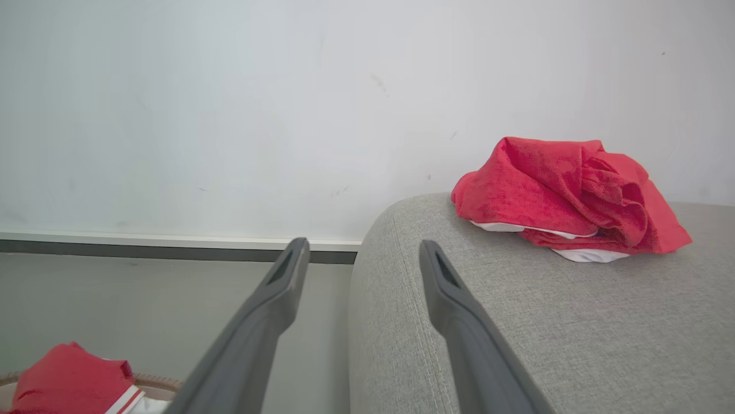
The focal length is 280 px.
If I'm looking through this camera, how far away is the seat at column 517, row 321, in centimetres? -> Roughly 19.3 centimetres from the viewpoint.
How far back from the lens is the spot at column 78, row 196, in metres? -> The depth is 0.582 metres.
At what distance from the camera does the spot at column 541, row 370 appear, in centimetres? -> It's about 16.5 centimetres away.
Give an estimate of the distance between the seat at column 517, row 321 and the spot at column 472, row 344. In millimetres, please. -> About 152 millimetres, straight-line.
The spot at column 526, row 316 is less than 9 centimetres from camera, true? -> no
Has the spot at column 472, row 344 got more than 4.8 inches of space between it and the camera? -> no
